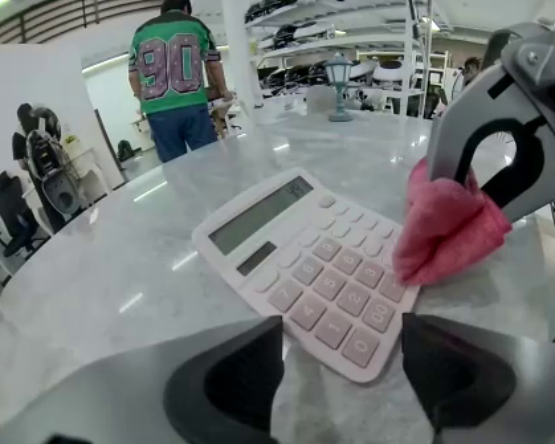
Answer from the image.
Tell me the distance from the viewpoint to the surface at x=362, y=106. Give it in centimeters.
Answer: It's roughly 136.5 centimeters from the lens.
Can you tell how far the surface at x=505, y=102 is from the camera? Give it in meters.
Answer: About 0.047 meters from the camera.
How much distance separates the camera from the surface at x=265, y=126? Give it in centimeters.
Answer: The surface at x=265, y=126 sits about 60.0 centimeters away.
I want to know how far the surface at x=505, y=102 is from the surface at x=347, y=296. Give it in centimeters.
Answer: Around 13.9 centimeters.
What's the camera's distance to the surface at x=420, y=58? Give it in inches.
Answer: Maybe 49.2 inches.
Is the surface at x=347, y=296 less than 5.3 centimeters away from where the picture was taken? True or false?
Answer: False
